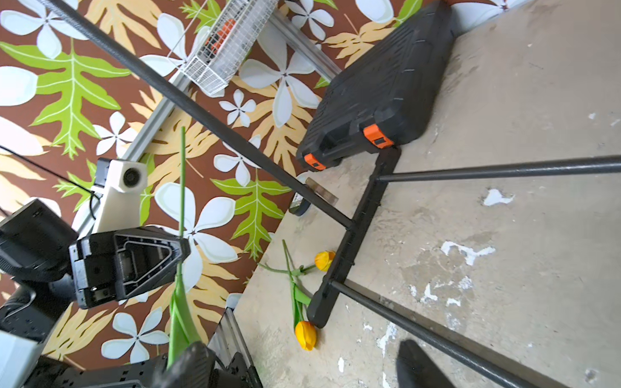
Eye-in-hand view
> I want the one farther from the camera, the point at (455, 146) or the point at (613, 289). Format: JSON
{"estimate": "point at (455, 146)"}
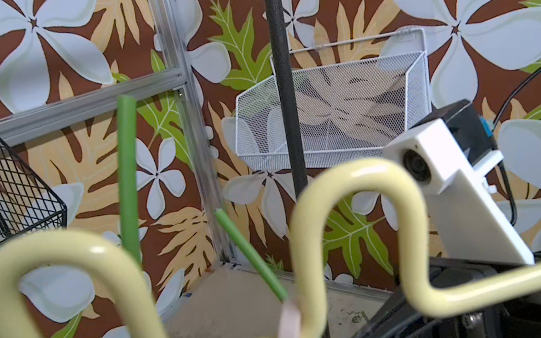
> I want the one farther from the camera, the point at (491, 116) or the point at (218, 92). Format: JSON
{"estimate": "point at (218, 92)"}
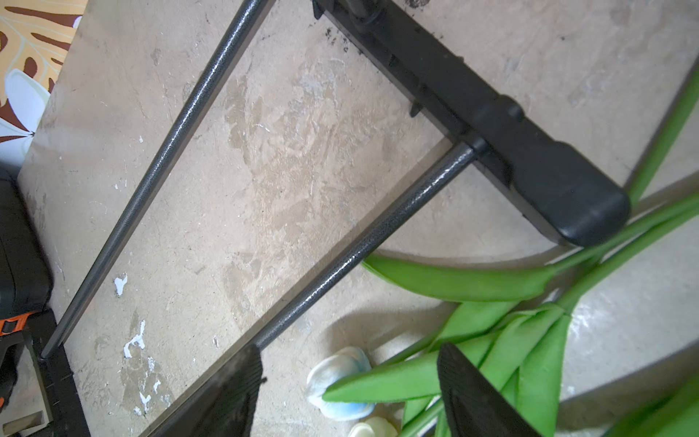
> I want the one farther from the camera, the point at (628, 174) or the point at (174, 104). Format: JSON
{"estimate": "point at (174, 104)"}
